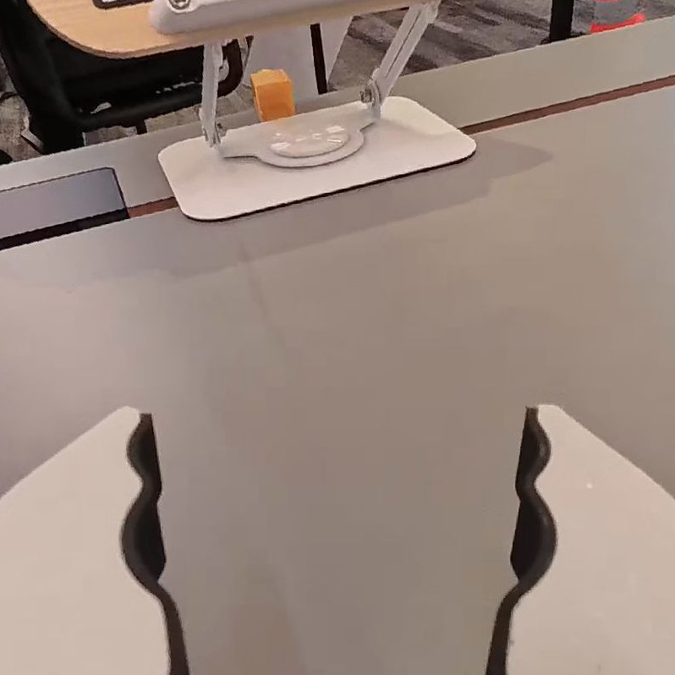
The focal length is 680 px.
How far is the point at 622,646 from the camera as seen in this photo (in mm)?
70

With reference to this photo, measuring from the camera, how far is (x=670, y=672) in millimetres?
67

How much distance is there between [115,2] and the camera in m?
0.408

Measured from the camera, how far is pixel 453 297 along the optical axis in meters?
0.381

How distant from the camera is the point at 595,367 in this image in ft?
1.043

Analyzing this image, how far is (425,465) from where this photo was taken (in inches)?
10.88

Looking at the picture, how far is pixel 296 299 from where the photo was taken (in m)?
0.397

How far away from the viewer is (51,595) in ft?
0.257
